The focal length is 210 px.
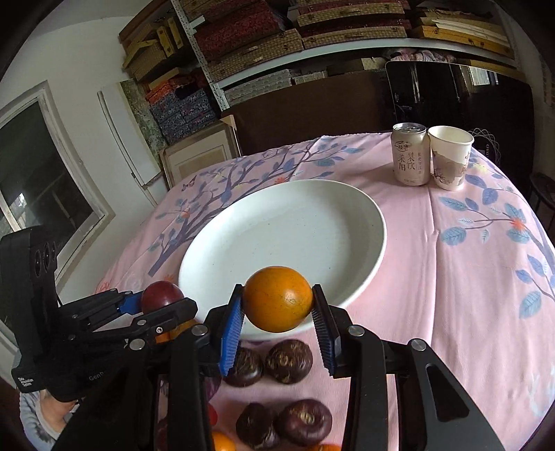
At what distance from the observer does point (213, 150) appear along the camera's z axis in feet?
3.84

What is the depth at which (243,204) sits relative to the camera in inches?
13.64

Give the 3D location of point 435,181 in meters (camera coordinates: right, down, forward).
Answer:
(0.245, -0.087, 0.261)

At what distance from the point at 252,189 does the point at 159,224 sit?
253 mm

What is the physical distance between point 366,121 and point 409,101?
255 millimetres

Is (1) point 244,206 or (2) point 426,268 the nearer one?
(2) point 426,268

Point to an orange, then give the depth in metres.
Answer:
[278,298], 0.099 metres

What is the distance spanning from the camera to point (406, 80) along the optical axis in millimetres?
619

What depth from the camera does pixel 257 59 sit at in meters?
0.80

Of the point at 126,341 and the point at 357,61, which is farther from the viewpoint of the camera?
the point at 357,61

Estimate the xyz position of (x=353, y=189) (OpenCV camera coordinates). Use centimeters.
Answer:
(9.9, -6.3, 26.8)

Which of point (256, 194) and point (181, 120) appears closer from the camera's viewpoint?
point (256, 194)

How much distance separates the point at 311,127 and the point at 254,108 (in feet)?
1.09

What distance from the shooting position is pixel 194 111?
3.817 ft

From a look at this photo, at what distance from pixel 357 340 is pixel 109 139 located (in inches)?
62.44

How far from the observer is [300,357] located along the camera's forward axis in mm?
153

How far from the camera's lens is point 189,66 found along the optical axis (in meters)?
1.13

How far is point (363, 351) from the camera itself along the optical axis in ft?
0.21
